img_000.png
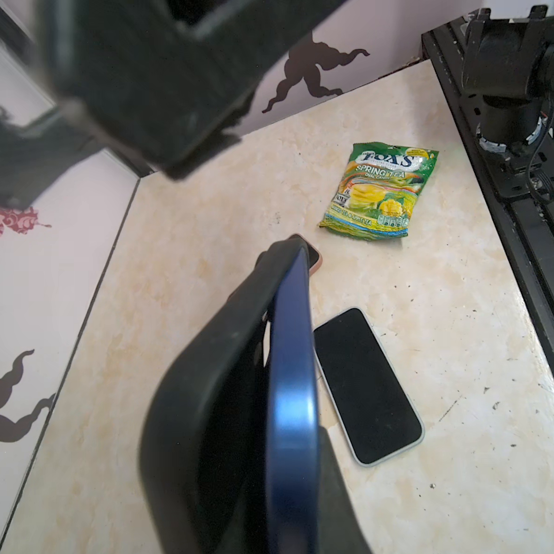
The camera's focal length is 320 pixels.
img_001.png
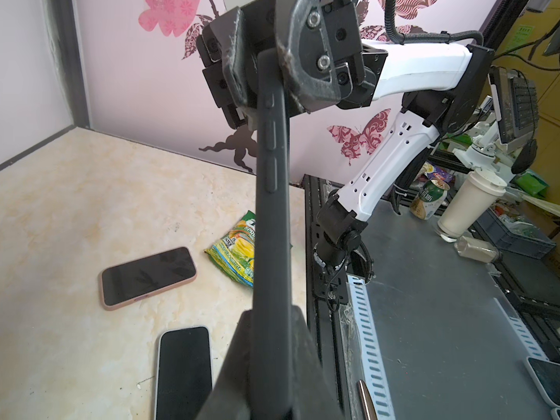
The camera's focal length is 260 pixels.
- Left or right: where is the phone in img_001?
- left
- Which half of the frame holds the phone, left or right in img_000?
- right
